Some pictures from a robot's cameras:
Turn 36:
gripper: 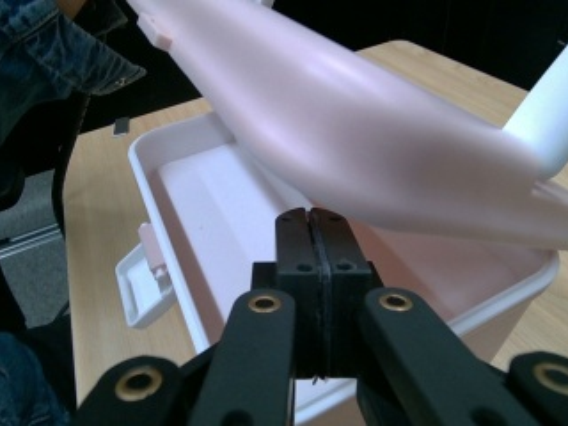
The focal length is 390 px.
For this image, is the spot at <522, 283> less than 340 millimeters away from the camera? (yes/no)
Yes.

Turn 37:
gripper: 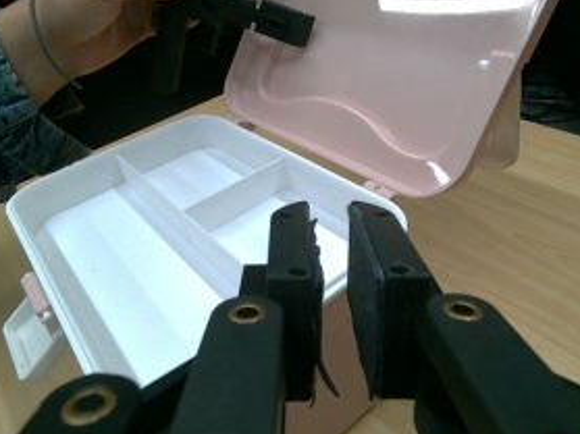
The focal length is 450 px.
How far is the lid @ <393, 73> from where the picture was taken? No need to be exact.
291 millimeters.

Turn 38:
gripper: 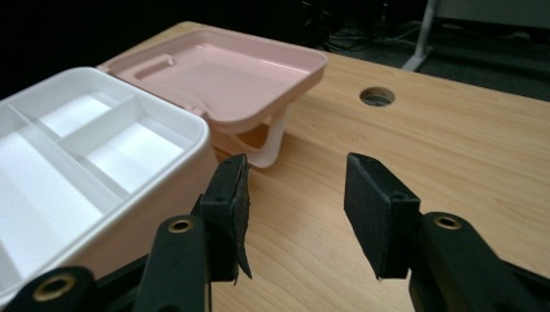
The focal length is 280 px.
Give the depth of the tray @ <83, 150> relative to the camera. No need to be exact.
231 millimeters.

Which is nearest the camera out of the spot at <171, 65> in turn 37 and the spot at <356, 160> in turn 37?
The spot at <356, 160> in turn 37.

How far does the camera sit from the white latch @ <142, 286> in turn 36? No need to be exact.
206 millimeters.

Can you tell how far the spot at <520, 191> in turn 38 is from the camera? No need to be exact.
280 millimeters.

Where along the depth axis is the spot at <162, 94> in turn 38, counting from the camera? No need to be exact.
267 millimeters.

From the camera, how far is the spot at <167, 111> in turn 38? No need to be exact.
232 millimeters.

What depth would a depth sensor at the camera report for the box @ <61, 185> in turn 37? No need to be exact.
307 millimeters.

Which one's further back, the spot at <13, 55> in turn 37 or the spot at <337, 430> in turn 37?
The spot at <13, 55> in turn 37.

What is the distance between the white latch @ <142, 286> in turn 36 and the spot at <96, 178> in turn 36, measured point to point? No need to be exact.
317 millimeters.

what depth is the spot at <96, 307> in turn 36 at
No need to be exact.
324 millimeters.

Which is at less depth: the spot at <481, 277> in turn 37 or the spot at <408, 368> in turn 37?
The spot at <408, 368> in turn 37.

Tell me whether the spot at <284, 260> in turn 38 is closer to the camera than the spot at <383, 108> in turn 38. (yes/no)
Yes.

